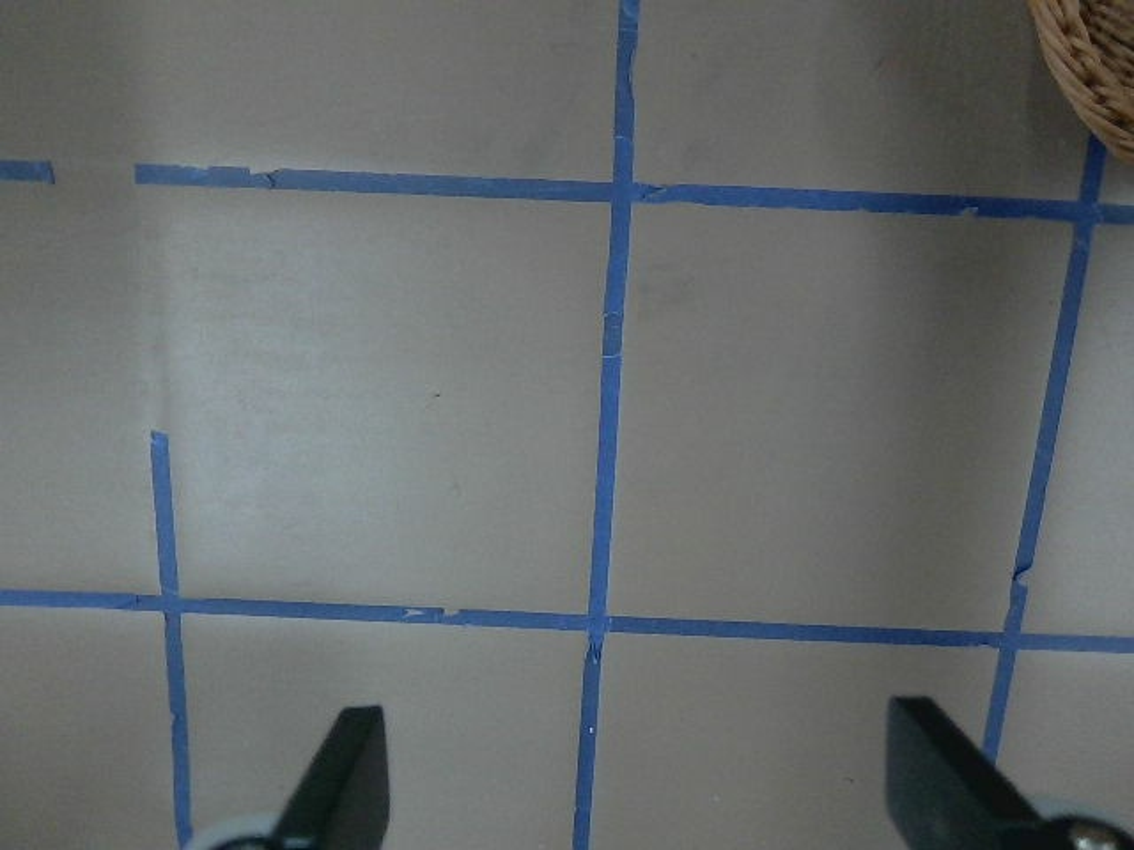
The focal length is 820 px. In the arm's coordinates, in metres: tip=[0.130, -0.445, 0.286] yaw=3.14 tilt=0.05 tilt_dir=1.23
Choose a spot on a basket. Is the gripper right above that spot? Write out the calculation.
Basket: pixel (1085, 34)
Spot straight below the gripper: (602, 445)
Offset right in the picture ~ 0.199 m
Offset up in the picture ~ 0.181 m
Picture right, in the arm's axes = (cos(yaw), sin(yaw)) = (cos(3.14), sin(3.14)) = (-1.000, 0.002)
Picture up, in the arm's axes = (-sin(yaw), cos(yaw)) = (-0.002, -1.000)
Move = offset right * picture right + offset up * picture up = 0.199 * (-1.000, 0.002) + 0.181 * (-0.002, -1.000) = (-0.199, -0.181) m
Goal = tip + move = (0.130, -0.445) + (-0.199, -0.181) = (-0.069, -0.626) m
Length of the move = sqrt((-0.199)**2 + (-0.181)**2) = 0.269 m
Lined up (within 0.02 m)? 0.269 >= 0.02, so no
